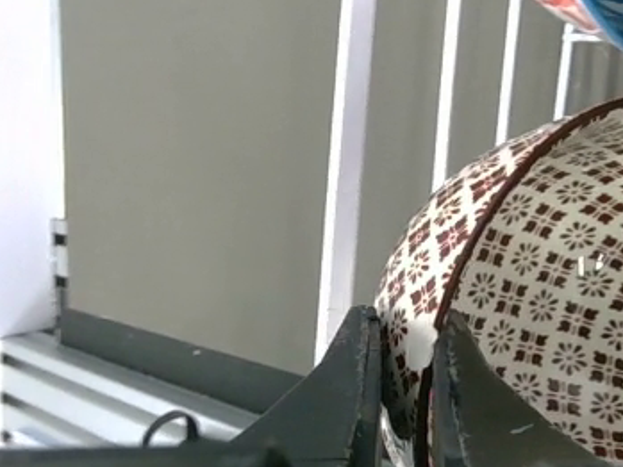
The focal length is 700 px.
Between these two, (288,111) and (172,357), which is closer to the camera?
(288,111)

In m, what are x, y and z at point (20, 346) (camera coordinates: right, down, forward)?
(-0.205, 0.081, 0.528)

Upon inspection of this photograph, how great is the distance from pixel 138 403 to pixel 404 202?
0.229 m

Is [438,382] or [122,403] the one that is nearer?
[438,382]

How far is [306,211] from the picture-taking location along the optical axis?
0.332 meters

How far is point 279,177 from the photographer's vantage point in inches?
13.43

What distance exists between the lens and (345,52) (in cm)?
30.8

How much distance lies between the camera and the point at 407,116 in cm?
28.9

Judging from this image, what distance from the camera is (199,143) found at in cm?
37.9

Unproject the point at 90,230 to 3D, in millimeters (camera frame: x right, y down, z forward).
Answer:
(-135, -2, 455)

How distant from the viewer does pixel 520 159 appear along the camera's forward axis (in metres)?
0.128

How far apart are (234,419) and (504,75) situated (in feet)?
0.749

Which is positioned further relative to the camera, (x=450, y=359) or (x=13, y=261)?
(x=13, y=261)

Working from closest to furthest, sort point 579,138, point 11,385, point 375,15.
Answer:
point 579,138, point 375,15, point 11,385

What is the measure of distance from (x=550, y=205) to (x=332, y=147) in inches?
6.41

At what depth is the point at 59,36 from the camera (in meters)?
0.459

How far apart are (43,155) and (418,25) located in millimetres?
361

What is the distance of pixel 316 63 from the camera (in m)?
0.319

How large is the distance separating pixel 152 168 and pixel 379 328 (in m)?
0.298

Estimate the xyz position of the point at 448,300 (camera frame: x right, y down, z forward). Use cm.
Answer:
(2.4, 1.2, 12.0)

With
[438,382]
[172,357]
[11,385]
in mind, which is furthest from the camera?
[11,385]

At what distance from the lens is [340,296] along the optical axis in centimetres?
32.2

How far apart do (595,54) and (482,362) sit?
0.168 meters
